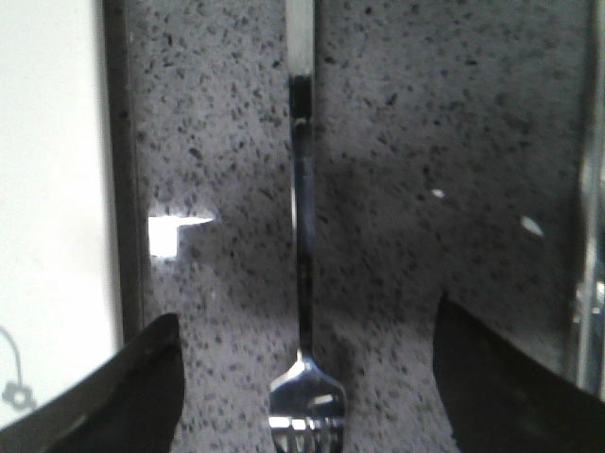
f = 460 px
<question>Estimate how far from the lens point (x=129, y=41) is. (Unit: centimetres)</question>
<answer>13.7</answer>
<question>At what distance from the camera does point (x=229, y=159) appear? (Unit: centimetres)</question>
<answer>14.3</answer>
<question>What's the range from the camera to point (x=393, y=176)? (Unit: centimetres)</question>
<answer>14.2</answer>
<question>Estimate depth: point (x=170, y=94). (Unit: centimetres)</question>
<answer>14.0</answer>
